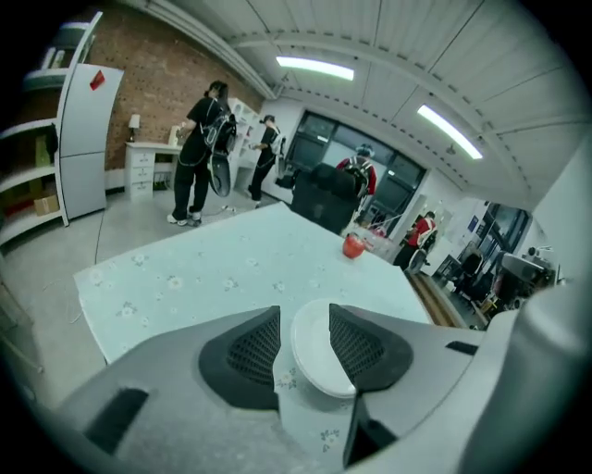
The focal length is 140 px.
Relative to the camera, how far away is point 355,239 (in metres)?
0.499

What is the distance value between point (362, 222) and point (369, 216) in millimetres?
279

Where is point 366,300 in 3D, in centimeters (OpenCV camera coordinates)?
(16.9, 16.5, 32.8)

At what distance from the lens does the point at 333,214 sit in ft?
3.436

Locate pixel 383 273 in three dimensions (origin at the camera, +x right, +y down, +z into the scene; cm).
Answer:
(32.7, 14.6, 50.7)

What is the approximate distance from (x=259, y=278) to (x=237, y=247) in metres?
0.097

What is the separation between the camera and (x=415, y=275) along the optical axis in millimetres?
2746

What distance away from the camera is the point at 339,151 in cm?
323.5

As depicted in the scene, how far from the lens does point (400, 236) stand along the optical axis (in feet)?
10.094

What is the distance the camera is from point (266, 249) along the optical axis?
0.348 m

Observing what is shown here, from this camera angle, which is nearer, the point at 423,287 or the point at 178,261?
the point at 178,261

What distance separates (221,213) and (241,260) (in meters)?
1.989

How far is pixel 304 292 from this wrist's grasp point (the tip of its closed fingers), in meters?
0.180

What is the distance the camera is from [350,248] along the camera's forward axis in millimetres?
493

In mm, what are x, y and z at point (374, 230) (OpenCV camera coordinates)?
(1878, -165, 3400)

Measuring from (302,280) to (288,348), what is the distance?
0.502 feet

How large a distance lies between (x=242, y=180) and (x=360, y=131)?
3298 millimetres

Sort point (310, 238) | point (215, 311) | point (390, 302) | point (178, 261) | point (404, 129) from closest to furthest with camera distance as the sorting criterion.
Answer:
point (215, 311) → point (178, 261) → point (390, 302) → point (310, 238) → point (404, 129)

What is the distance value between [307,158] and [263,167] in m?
1.581

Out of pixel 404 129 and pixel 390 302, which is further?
pixel 404 129

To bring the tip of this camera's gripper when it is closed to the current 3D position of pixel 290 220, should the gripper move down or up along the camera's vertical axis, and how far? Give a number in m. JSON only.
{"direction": "up", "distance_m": 0.123}

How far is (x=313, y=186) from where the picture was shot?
100.1 cm

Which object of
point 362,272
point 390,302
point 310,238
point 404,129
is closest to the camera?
point 390,302

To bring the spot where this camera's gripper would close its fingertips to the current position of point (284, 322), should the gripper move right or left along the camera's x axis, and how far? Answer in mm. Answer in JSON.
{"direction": "left", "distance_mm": 36}

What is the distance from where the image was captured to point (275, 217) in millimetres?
541

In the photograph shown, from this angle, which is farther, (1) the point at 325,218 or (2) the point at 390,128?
(2) the point at 390,128

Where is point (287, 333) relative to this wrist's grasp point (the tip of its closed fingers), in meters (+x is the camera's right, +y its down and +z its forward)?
(-0.030, 0.095, 0.079)
